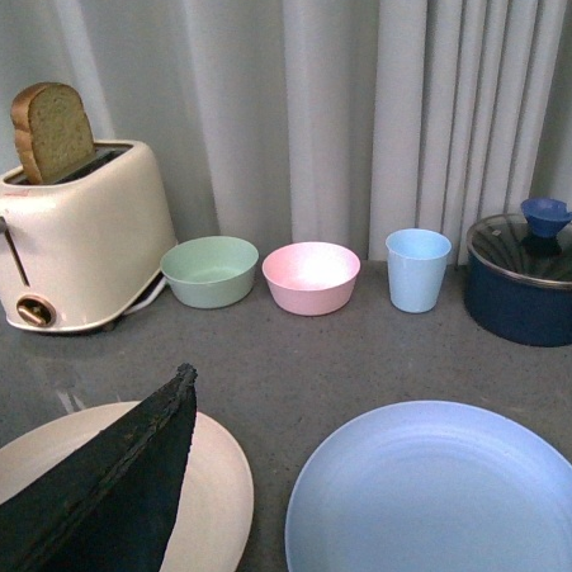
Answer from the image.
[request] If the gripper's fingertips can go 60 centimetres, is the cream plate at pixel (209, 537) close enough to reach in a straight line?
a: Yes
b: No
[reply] a: Yes
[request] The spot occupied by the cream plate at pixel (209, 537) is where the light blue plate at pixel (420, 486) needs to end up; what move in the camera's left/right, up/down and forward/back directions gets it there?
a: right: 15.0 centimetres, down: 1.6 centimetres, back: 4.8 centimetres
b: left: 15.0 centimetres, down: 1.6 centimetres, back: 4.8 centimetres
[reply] b: left: 15.0 centimetres, down: 1.6 centimetres, back: 4.8 centimetres
